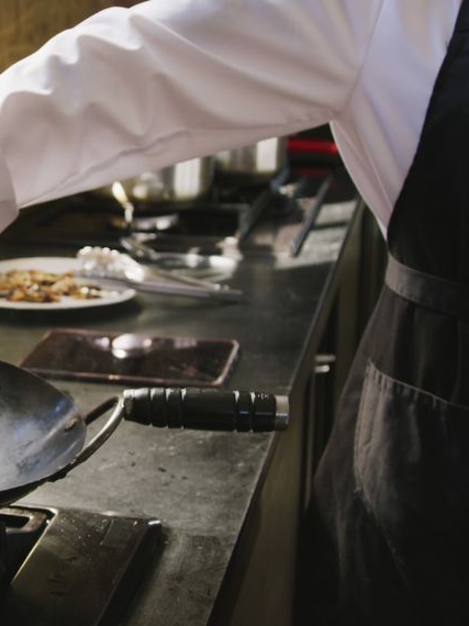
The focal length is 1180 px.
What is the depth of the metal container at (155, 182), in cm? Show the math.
Endpoints: (107, 192), (213, 165)
Physical size ~ 22.8 cm
Apparent size = sqrt((213 - 107)**2 + (192 - 165)**2) = 109 px
Distance from the camera = focal length * physical size / apparent size = 1180 * 22.8 / 109 = 246.8 cm
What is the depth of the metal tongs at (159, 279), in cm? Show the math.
Endpoints: (76, 259), (242, 297)
Physical size ~ 28.4 cm
Apparent size = sqrt((242 - 76)**2 + (297 - 259)**2) = 170 px
Distance from the camera = focal length * physical size / apparent size = 1180 * 28.4 / 170 = 197.1 cm
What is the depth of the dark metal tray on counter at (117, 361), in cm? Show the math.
Endpoints: (29, 353), (233, 367)
Physical size ~ 27.8 cm
Apparent size = sqrt((233 - 29)**2 + (367 - 353)**2) = 204 px
Distance from the camera = focal length * physical size / apparent size = 1180 * 27.8 / 204 = 160.8 cm
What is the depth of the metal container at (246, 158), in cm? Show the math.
Endpoints: (215, 168), (287, 148)
Physical size ~ 16.7 cm
Apparent size = sqrt((287 - 215)**2 + (168 - 148)**2) = 75 px
Distance from the camera = focal length * physical size / apparent size = 1180 * 16.7 / 75 = 262.7 cm
